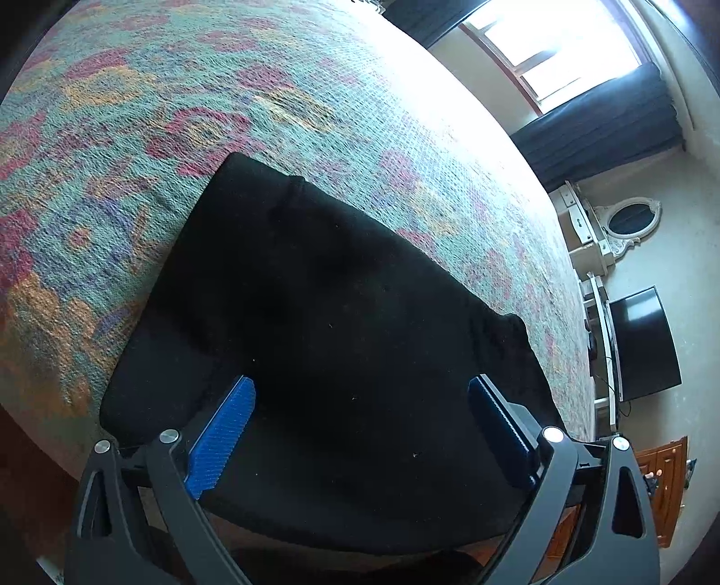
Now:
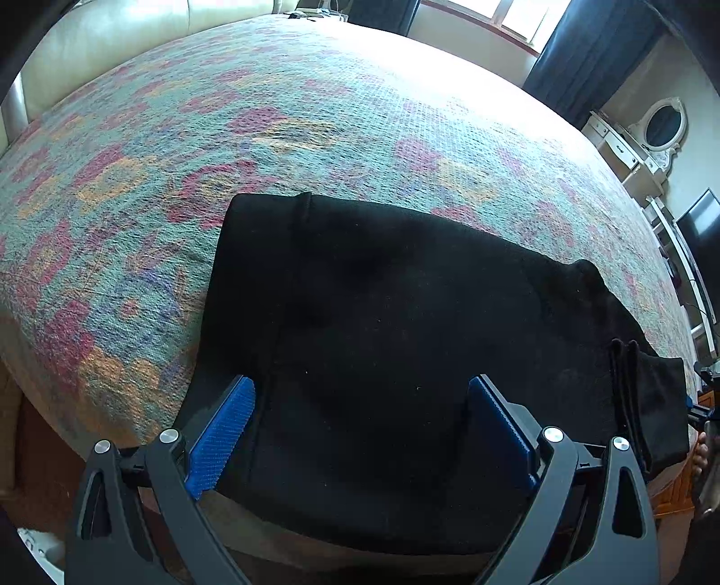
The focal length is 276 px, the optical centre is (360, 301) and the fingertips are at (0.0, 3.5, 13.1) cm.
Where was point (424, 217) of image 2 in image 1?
[393, 235]
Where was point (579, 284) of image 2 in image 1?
[510, 335]
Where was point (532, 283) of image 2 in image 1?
[471, 323]
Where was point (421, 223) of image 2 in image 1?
[393, 241]
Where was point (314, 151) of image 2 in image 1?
[308, 132]
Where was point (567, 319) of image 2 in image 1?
[495, 363]
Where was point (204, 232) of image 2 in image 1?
[179, 177]
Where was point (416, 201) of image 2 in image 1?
[385, 216]
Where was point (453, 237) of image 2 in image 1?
[417, 263]
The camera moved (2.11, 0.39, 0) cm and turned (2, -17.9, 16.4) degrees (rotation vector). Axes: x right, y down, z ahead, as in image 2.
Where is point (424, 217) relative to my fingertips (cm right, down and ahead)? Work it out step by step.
Same point in image 1: (393, 235)
Lens distortion: small
Without the rotation = (393, 235) rotated by (-2, 17.9, -16.4) degrees = (464, 220)
Parallax in x = 464 - 424 = 40 px
Pixels from centre = 464 - 360 = 104 px
Depth = (focal length * move right - pixels from centre * move ahead) / parallax = (276 * 2.11 - 104 * 0) / 40 = (582.36 - 0) / 40 = 582.36 / 40 = 14.6 cm
Right of the camera ~ 3.6 cm
Down from the camera ~ -4.7 cm
From the fingertips = (right, down, depth) - fingertips = (3.6, -4.7, 14.6) - (0.0, 3.5, 13.1) = (3.6, -8.2, 1.5) cm
Would the fingertips close on that exact spot? no
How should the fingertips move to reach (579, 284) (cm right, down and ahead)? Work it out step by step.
Same point in image 1: (510, 335)
Lens distortion: too large to triangulate
Depth by eye ~ 15.4 cm
Right of the camera ~ 16.1 cm
Down from the camera ~ -1.3 cm
From the fingertips = (right, down, depth) - fingertips = (16.1, -1.3, 15.4) - (0.0, 3.5, 13.1) = (16.1, -4.8, 2.3) cm
Would the fingertips close on that exact spot? no
